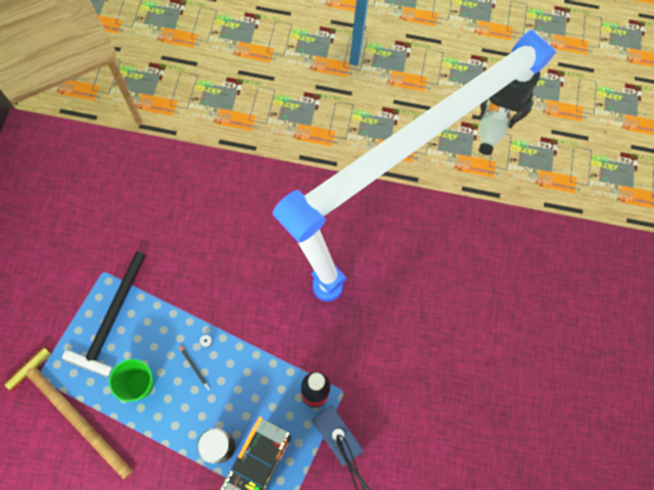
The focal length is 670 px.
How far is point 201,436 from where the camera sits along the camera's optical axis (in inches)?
52.89

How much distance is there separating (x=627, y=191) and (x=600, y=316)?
1252 millimetres

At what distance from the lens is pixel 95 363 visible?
4.845 feet

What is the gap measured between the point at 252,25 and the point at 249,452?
205.5 centimetres

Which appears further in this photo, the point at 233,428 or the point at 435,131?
the point at 233,428

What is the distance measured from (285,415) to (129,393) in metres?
0.347

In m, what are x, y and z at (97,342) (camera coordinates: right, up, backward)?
(-0.507, -0.216, -1.492)

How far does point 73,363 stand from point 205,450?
1.242 feet

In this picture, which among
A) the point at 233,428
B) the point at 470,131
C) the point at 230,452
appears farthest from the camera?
the point at 470,131

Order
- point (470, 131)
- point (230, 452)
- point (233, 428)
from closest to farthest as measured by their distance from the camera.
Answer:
point (230, 452) < point (233, 428) < point (470, 131)

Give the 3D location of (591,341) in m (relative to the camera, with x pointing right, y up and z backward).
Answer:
(0.609, -0.223, -1.555)

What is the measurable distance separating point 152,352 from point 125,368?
8.2 cm

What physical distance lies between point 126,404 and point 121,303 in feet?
0.736

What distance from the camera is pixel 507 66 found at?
1.152 m

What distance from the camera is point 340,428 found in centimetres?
141.1

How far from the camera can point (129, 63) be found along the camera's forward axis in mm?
2748

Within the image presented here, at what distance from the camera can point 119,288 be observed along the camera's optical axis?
5.036ft

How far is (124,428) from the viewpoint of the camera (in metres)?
1.461

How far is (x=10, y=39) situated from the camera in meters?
2.235

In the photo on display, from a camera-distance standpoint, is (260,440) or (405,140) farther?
(260,440)

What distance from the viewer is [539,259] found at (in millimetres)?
1614

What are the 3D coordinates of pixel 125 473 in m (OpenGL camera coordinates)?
(-0.421, -0.477, -1.407)

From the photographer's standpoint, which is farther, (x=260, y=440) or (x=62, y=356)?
(x=62, y=356)
